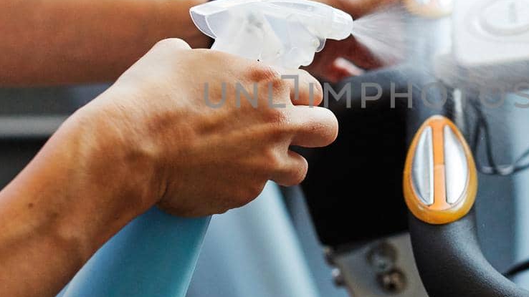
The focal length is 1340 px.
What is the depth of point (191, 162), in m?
0.617
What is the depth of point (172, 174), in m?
0.618
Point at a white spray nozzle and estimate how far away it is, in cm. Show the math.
Pixel: (272, 27)
Edge pixels: (191, 18), (349, 33)
Apparent size = sqrt((349 - 191)^2 + (33 - 18)^2) = 159 px
Physical size ≈ 7.9 cm
Depth = focal length * physical size / apparent size = 1340 * 7.9 / 159 = 66.6 cm
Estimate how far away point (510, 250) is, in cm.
77.0
